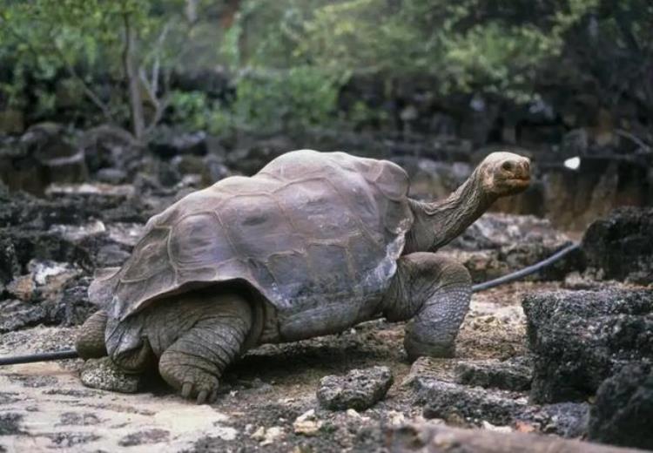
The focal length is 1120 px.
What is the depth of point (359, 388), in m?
4.367
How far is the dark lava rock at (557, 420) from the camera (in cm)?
388.1
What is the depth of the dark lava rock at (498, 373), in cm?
448.0
